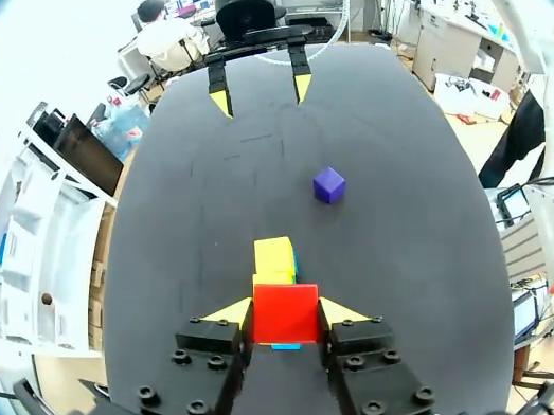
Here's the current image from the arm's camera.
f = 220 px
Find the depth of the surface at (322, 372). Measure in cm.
Around 20.4 cm.
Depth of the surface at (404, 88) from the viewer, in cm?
Around 38.7 cm.
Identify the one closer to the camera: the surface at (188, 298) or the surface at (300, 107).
The surface at (188, 298).
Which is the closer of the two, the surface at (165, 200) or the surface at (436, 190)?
The surface at (436, 190).
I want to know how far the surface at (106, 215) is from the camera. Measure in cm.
Around 138.4 cm.
